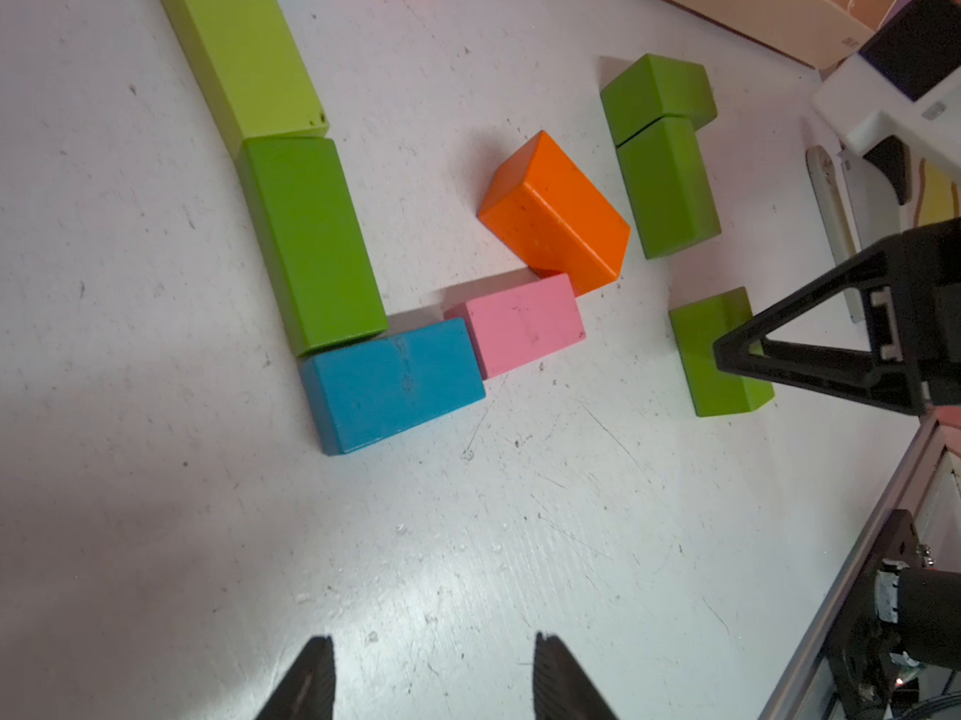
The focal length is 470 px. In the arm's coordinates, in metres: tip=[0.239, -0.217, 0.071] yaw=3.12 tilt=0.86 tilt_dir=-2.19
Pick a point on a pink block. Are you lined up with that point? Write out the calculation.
Pink block: at (520, 322)
Where the gripper would land if lowered vertically: (325, 608)
Offset right in the image ≈ 0.068 m
Offset up in the image ≈ 0.094 m
Image right, in the arm's axes = (cos(yaw), sin(yaw)) = (cos(3.12), sin(3.12)) = (-1.000, 0.022)
Image up, in the arm's axes = (-sin(yaw), cos(yaw)) = (-0.022, -1.000)
Move = offset right × image right + offset up × image up = 0.068 × (-1.000, 0.022) + 0.094 × (-0.022, -1.000) = (-0.070, -0.093) m
New position = tip + move = (0.239, -0.217) + (-0.070, -0.093) = (0.169, -0.310) m
Distance to move = √((-0.070)² + (-0.093)²) = 0.116 m
Lined up (within 0.02 m)? 0.116 ≥ 0.02, so no
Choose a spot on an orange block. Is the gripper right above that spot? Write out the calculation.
Orange block: at (557, 213)
Where the gripper would land if lowered vertically: (325, 608)
Offset right in the image ≈ 0.076 m
Offset up in the image ≈ 0.134 m
Image right, in the arm's axes = (cos(yaw), sin(yaw)) = (cos(3.12), sin(3.12)) = (-1.000, 0.022)
Image up, in the arm's axes = (-sin(yaw), cos(yaw)) = (-0.022, -1.000)
Move = offset right × image right + offset up × image up = 0.076 × (-1.000, 0.022) + 0.134 × (-0.022, -1.000) = (-0.079, -0.132) m
New position = tip + move = (0.239, -0.217) + (-0.079, -0.132) = (0.160, -0.349) m
Distance to move = √((-0.079)² + (-0.132)²) = 0.154 m
Lined up (within 0.02 m)? 0.154 ≥ 0.02, so no
